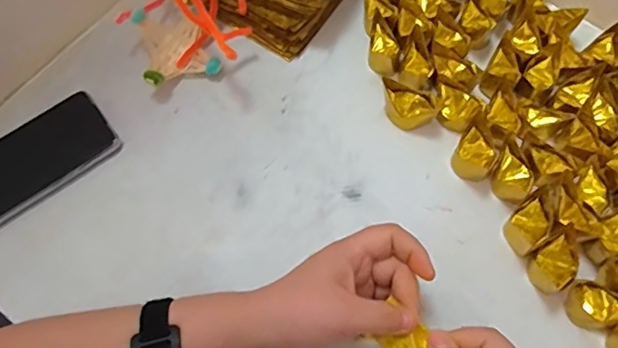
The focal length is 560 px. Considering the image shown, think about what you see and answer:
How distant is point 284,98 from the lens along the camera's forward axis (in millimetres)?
559

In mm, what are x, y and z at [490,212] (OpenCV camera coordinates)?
(162, 34, 500)

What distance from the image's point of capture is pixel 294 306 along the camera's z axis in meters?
0.397

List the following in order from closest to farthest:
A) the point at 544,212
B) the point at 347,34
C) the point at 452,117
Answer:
the point at 544,212, the point at 452,117, the point at 347,34

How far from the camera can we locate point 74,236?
1.671ft

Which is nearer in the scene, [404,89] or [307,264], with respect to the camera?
[307,264]

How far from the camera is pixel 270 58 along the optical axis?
577 millimetres

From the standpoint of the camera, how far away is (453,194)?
1.669 feet

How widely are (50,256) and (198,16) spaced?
25.5 centimetres

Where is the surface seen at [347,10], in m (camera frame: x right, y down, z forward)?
(0.041, -0.176, 0.602)

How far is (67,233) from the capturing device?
1.673 feet

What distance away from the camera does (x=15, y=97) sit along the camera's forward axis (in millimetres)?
572

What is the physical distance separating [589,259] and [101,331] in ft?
1.284

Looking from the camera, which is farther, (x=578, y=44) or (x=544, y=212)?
(x=578, y=44)

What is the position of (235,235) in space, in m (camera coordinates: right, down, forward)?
(-0.065, 0.054, 0.501)

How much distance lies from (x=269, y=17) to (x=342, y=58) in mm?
84

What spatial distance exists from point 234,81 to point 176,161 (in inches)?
4.11

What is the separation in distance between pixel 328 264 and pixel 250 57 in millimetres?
265

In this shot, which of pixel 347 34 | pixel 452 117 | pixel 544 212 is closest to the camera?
pixel 544 212

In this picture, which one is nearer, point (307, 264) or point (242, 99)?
point (307, 264)

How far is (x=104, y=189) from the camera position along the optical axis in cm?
52.5

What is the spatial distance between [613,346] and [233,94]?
40.4 centimetres

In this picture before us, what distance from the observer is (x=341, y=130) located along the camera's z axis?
0.540 metres
